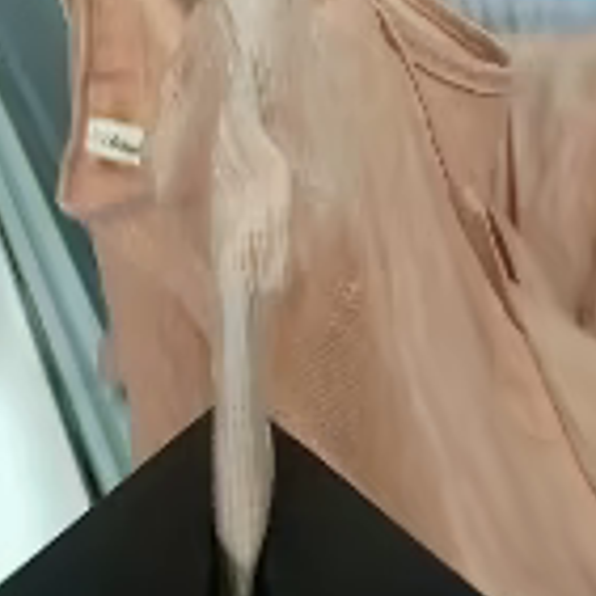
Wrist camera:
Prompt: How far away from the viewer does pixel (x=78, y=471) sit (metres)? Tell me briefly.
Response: Depth: 0.551 m.

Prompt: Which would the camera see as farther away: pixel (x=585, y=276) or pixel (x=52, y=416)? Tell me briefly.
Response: Pixel (x=52, y=416) is the more distant one.

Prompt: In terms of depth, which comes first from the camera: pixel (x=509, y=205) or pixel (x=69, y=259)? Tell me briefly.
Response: I'd say pixel (x=509, y=205).

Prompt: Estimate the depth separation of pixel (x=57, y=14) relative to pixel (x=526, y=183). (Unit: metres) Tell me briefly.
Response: Depth difference is 0.417 m.

